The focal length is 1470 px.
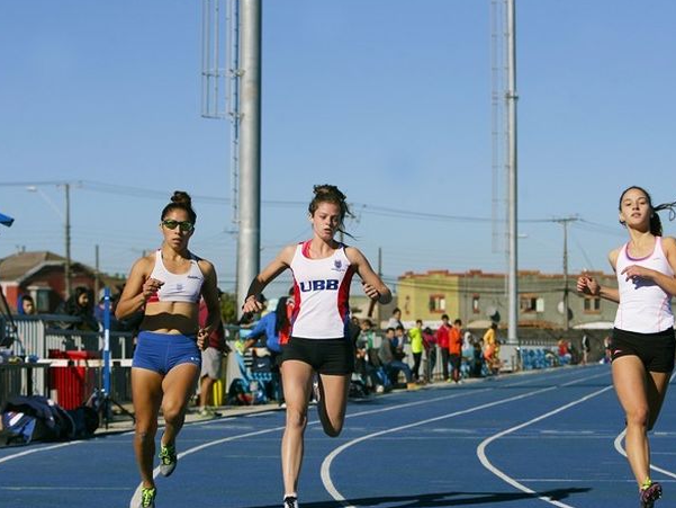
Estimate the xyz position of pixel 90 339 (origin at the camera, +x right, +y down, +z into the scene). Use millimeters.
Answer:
(-3704, 1279, 22066)

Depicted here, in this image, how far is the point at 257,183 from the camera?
27.6 meters

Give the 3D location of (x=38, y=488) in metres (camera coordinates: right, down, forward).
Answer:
(-2.22, 1.74, 10.96)

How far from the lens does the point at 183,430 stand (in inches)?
712

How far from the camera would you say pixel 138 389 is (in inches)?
356

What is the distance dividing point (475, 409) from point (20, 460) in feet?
39.5

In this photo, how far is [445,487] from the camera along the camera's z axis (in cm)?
1114

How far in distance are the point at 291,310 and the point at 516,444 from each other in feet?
23.5

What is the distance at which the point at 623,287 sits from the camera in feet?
28.7

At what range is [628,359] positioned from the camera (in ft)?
28.3

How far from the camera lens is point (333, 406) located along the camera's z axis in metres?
9.07

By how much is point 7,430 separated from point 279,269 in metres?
7.10

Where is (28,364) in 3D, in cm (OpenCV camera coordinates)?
(-341, 122, 1625)

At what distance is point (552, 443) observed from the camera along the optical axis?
630 inches

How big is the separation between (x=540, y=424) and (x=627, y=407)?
37.1 feet

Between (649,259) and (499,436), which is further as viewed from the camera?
(499,436)

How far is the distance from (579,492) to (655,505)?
3.02 feet

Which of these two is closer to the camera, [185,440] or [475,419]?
[185,440]

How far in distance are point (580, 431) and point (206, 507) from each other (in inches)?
362

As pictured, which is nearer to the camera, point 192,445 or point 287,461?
point 287,461

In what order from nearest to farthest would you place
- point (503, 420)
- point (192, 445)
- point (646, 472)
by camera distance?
1. point (646, 472)
2. point (192, 445)
3. point (503, 420)

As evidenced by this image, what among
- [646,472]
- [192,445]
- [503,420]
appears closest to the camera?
[646,472]

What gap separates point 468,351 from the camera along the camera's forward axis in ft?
155
